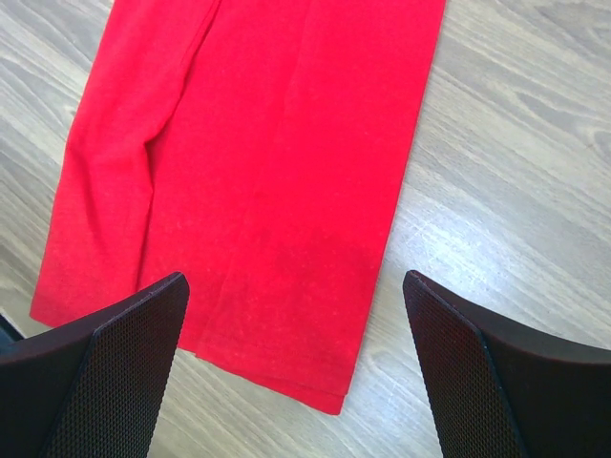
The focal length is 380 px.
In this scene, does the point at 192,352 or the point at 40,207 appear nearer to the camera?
the point at 192,352

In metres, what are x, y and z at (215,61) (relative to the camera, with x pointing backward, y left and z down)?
(-0.305, 0.076, -0.139)

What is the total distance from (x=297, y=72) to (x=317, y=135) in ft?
0.175

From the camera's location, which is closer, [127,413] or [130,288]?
[127,413]

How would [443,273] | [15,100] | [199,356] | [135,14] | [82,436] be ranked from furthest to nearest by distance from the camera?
[15,100]
[135,14]
[199,356]
[443,273]
[82,436]

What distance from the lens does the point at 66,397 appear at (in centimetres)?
7.6

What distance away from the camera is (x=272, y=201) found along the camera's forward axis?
289 mm

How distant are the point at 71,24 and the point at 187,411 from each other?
0.353 m

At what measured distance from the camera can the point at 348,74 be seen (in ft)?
0.927

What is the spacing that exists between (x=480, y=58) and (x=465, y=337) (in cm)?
24.8

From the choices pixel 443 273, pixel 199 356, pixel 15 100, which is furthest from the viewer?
pixel 15 100

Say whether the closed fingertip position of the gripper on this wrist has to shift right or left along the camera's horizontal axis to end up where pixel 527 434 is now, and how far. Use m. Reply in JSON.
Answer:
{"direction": "right", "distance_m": 0.045}

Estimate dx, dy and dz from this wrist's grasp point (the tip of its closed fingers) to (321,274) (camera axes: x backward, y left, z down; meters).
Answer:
(-0.131, -0.016, 0.013)

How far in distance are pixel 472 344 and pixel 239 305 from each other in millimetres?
224

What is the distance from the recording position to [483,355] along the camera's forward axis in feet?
0.269

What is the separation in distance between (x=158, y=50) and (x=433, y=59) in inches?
8.80

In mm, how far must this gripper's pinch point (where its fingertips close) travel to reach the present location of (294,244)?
136

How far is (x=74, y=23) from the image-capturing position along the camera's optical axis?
0.334m

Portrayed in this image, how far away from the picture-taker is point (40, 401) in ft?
0.227

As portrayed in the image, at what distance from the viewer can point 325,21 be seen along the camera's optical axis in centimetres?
28.8

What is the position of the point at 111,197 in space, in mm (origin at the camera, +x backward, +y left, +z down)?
(-312, 165, -28)

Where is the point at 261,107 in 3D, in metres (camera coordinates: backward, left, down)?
(-0.295, 0.037, -0.098)

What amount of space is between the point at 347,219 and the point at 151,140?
176 mm

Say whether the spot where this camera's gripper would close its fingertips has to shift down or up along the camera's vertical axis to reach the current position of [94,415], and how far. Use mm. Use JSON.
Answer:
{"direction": "down", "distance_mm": 23}

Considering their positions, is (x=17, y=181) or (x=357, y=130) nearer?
(x=357, y=130)

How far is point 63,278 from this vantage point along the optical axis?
31.3cm

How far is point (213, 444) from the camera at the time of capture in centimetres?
29.1
